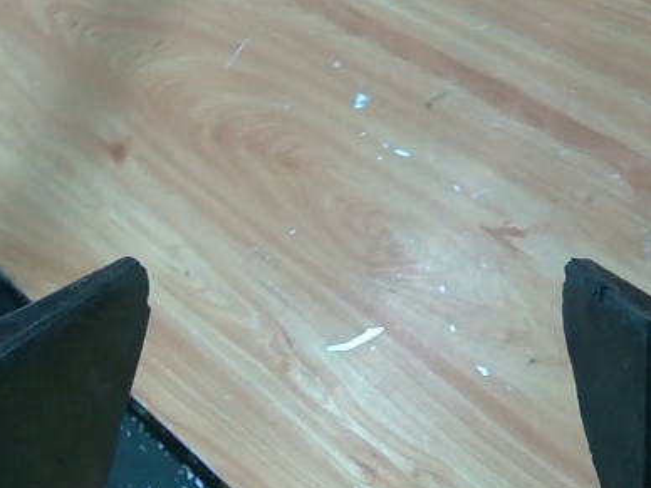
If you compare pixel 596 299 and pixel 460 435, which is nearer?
pixel 596 299

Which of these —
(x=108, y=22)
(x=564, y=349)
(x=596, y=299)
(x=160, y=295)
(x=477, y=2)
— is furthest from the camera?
(x=108, y=22)

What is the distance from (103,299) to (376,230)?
28.4cm

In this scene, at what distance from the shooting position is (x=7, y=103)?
53.3cm

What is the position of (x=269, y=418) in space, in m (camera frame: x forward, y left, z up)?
(0.419, 0.030, -0.097)

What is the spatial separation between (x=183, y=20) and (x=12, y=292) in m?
0.219

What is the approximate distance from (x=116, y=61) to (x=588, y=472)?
387 millimetres

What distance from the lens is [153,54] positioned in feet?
1.586

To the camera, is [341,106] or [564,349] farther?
[341,106]

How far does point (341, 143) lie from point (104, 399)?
30.3 centimetres

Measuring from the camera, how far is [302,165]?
0.428 metres

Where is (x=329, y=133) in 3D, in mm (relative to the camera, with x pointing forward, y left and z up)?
(423, -3, 66)

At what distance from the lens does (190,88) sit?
0.468m

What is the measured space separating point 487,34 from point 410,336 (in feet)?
0.563

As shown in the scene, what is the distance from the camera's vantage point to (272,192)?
434mm

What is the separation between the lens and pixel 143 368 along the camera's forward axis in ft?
1.502

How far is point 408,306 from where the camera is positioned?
39.2 centimetres

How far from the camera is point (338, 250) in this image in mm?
413

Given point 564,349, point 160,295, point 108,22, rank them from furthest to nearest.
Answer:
point 108,22, point 160,295, point 564,349

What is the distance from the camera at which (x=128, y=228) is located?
0.475 metres

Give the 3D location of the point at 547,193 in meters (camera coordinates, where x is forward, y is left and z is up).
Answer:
(0.367, -0.116, 0.026)

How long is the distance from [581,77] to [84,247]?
32.9 centimetres

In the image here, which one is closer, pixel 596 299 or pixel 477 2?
pixel 596 299
